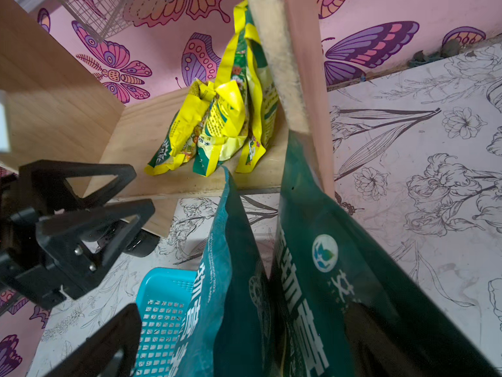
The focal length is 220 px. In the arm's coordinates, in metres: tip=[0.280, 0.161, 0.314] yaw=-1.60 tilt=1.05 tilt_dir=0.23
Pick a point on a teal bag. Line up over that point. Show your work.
Teal bag: at (223, 356)
Spot straight below the gripper: (289, 322)
Offset right in the picture ~ -0.025 m
Offset up in the picture ~ -0.016 m
Picture right, in the arm's axes = (cos(yaw), sin(yaw)) = (cos(-1.60), sin(-1.60)) = (-0.029, -1.000)
Picture up, in the arm's axes = (-sin(yaw), cos(yaw)) = (1.000, -0.029)
Move = offset right * picture right + offset up * picture up = -0.025 * (-0.029, -1.000) + (-0.016) * (1.000, -0.029) = (-0.015, 0.025) m
Target = tip + move = (0.280, 0.161) + (-0.015, 0.025) = (0.265, 0.186) m
Length of the move = sqrt((-0.015)**2 + 0.025**2) = 0.029 m
Lined up before the move (within 0.02 m)? 0.029 >= 0.02, so no
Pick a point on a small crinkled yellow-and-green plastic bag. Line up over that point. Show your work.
Small crinkled yellow-and-green plastic bag: at (177, 150)
Spot straight below the gripper: (289, 322)
Offset right in the picture ~ -0.087 m
Offset up in the picture ~ 0.139 m
Picture right, in the arm's axes = (cos(yaw), sin(yaw)) = (cos(-1.60), sin(-1.60)) = (-0.029, -1.000)
Picture up, in the arm's axes = (-sin(yaw), cos(yaw)) = (1.000, -0.029)
Move = offset right * picture right + offset up * picture up = -0.087 * (-0.029, -1.000) + 0.139 * (1.000, -0.029) = (0.142, 0.083) m
Target = tip + move = (0.280, 0.161) + (0.142, 0.083) = (0.422, 0.244) m
Length of the move = sqrt(0.142**2 + 0.083**2) = 0.164 m
Lined up before the move (within 0.02 m)? 0.164 >= 0.02, so no
